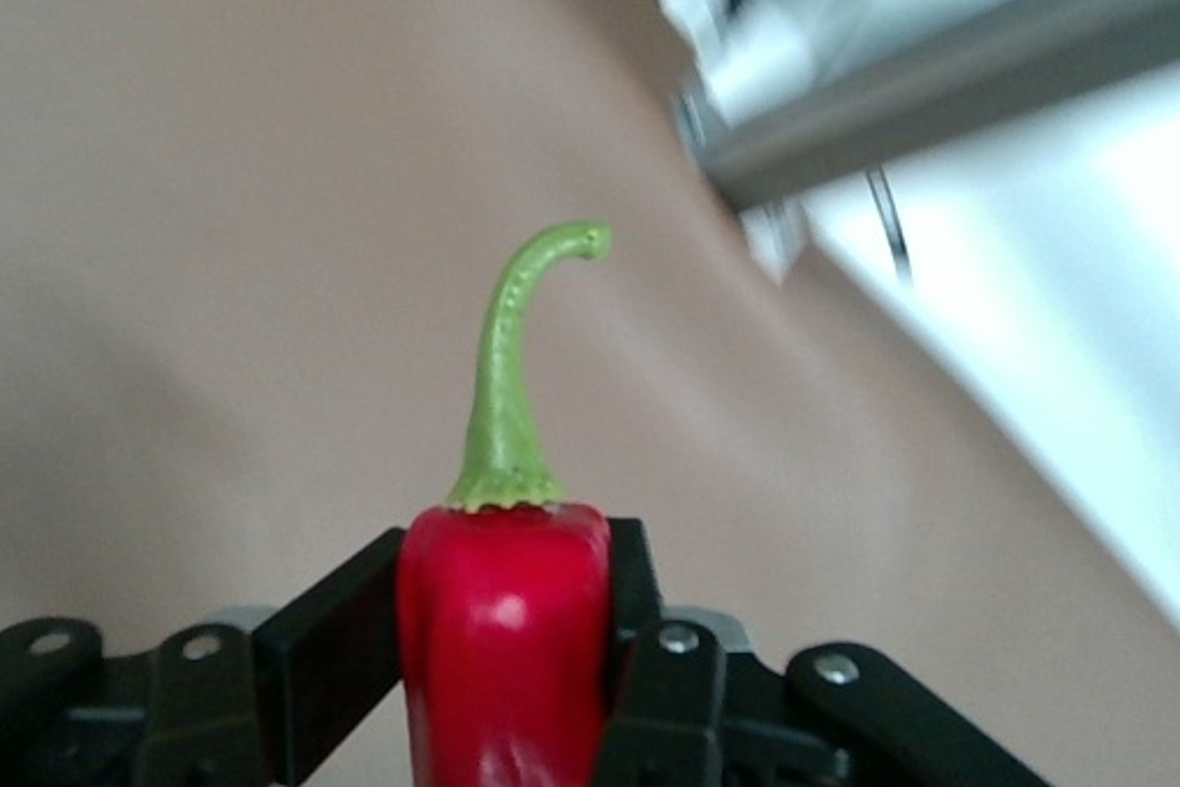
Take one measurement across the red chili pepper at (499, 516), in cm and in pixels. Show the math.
Actual size ≈ 2.8 cm
Endpoints: (422, 516), (600, 516)
Size in the image = 600 - 422 = 178 px
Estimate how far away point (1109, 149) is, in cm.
54.0
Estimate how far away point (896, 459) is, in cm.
38.7
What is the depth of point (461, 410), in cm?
28.8
